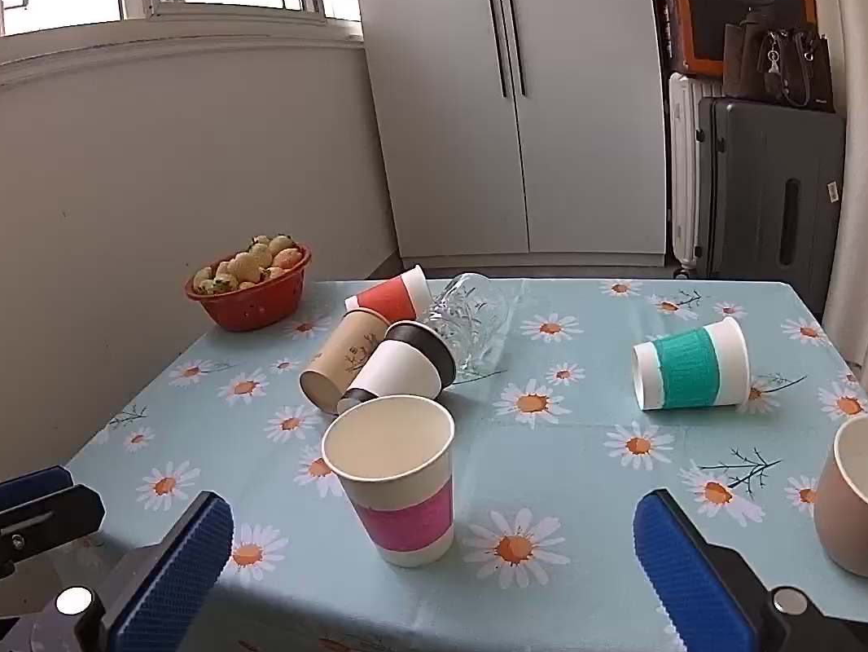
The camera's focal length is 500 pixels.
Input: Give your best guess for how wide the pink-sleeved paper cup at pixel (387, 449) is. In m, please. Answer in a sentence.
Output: The real-world width of the pink-sleeved paper cup at pixel (387, 449) is close to 0.061 meters.
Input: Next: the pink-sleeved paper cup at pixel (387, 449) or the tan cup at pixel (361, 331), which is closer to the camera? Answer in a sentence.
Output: In this photo, of the pink-sleeved paper cup at pixel (387, 449) and the tan cup at pixel (361, 331), the one closer to the camera is the pink-sleeved paper cup.
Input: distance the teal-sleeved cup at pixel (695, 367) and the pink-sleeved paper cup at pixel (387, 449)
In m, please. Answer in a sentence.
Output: Measured point to point, the teal-sleeved cup at pixel (695, 367) and the pink-sleeved paper cup at pixel (387, 449) are 0.243 meters apart.
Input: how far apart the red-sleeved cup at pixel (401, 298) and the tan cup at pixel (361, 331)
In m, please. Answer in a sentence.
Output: The 3D distance between the red-sleeved cup at pixel (401, 298) and the tan cup at pixel (361, 331) comes to 0.086 meters.
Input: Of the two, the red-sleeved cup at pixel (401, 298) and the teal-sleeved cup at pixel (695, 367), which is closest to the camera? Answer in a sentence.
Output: Between the red-sleeved cup at pixel (401, 298) and the teal-sleeved cup at pixel (695, 367), the one closer to the camera is the teal-sleeved cup.
